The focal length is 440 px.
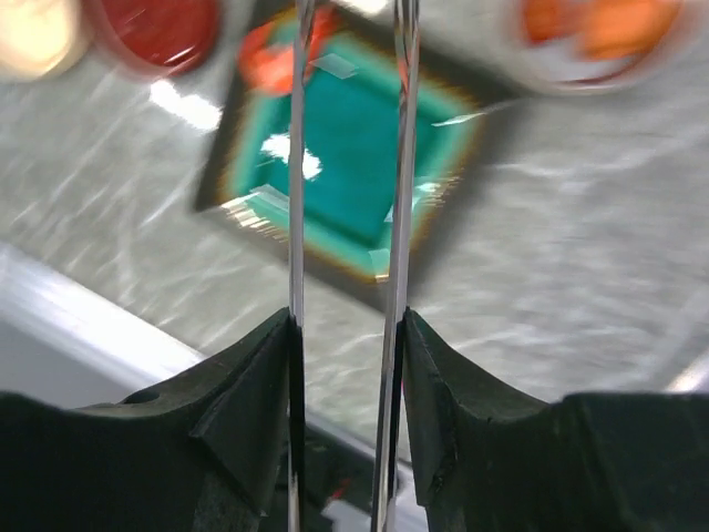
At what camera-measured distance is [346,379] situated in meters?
0.444

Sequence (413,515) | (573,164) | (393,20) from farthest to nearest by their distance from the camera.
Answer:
1. (413,515)
2. (573,164)
3. (393,20)

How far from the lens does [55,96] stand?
1.276 feet

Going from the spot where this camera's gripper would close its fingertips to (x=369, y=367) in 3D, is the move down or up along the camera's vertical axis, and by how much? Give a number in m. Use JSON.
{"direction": "down", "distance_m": 0.084}

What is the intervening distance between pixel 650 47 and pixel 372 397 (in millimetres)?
365

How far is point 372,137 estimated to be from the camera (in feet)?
1.113

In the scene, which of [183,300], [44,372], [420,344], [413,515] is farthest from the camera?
[44,372]

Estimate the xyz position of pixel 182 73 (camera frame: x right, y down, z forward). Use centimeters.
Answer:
(-14.7, -15.5, 35.2)

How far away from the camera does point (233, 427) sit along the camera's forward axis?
0.080 m

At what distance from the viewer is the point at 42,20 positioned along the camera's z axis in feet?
1.175

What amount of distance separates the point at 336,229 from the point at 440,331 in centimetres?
13.5

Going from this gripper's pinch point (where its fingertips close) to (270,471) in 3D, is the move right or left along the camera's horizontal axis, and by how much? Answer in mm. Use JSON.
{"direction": "left", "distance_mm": 18}

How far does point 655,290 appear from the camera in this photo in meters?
0.352

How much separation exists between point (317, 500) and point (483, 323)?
235mm

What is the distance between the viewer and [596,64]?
0.284m

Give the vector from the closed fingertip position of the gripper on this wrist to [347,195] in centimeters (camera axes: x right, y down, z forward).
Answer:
(-0.7, -7.5, 21.1)

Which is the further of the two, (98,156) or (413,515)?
(413,515)

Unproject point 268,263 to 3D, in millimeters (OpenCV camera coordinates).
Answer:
(-88, 0, 410)

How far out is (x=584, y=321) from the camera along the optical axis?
373 millimetres

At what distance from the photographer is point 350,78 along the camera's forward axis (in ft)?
1.065

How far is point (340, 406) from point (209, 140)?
0.954 ft

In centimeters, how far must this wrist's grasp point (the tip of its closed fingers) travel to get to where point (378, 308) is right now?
23.3

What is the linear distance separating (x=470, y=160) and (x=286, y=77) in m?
0.149

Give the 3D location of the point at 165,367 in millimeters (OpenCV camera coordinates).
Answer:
(-220, 116, 484)

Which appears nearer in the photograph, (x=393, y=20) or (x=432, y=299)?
(x=393, y=20)

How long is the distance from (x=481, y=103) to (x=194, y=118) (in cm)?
23.7

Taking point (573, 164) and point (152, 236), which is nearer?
point (573, 164)
